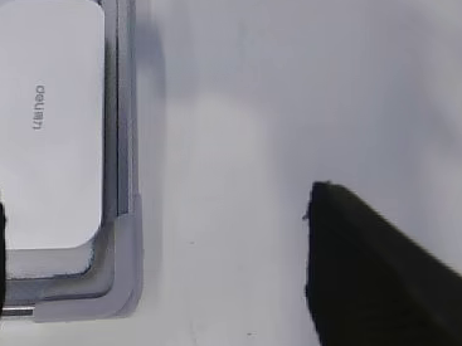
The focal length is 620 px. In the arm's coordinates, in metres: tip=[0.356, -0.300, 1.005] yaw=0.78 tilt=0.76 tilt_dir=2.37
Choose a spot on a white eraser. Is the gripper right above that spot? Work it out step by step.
White eraser: pixel (39, 117)
Where the gripper would land: (152, 275)
Error right in the picture ≈ -0.054 m
Error up in the picture ≈ 0.073 m
Picture right, in the arm's axes = (cos(yaw), sin(yaw)) = (cos(0.78), sin(0.78)) = (0.711, 0.703)
Picture up, in the arm's axes = (-sin(yaw), cos(yaw)) = (-0.703, 0.711)
Move = error right × picture right + error up × picture up = -0.054 × (0.711, 0.703) + 0.073 × (-0.703, 0.711) = (-0.090, 0.014) m
Target = tip + move = (0.356, -0.300) + (-0.090, 0.014) = (0.266, -0.286) m
Distance to move = √((-0.090)² + 0.014²) = 0.091 m
Lined up (within 0.02 m)? 0.091 ≥ 0.02, so no
